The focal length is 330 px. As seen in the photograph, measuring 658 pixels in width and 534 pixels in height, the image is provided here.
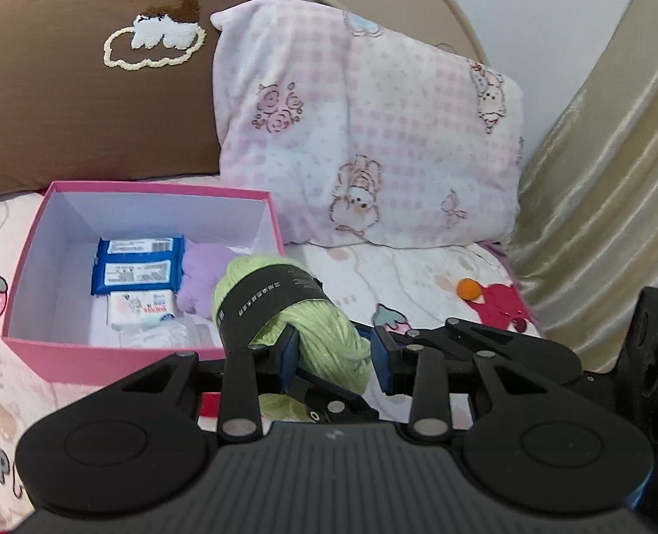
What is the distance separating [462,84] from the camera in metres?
0.49

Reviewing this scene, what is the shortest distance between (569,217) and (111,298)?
1.14 metres

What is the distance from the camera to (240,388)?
0.08 meters

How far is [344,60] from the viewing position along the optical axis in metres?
0.41

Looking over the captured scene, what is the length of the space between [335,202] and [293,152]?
9.7 cm

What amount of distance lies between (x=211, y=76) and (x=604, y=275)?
3.325 feet

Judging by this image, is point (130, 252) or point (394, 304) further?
point (394, 304)

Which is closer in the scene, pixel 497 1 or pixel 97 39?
pixel 97 39

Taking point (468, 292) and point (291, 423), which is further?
point (468, 292)

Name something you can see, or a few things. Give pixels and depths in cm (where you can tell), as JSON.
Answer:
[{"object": "lilac plush", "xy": [198, 276], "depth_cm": 37.3}, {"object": "small orange ball", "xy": [469, 289], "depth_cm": 56.4}, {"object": "black paper label", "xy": [268, 298], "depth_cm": 16.0}, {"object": "green yarn skein", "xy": [285, 320], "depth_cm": 15.1}, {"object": "pink box", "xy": [32, 267]}, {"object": "pink checked pillow", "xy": [364, 132], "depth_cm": 48.0}]

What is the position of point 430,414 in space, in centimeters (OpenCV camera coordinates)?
(2.2, 3.3, 6.5)

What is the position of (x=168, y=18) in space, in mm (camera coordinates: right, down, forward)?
(-229, -350, 320)

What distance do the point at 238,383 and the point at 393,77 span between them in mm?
513

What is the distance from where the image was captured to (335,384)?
13.8cm

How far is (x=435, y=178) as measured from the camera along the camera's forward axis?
55.5 cm

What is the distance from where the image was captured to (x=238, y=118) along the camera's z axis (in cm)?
41.2

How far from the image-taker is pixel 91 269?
0.34 metres

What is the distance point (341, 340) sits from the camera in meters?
0.15
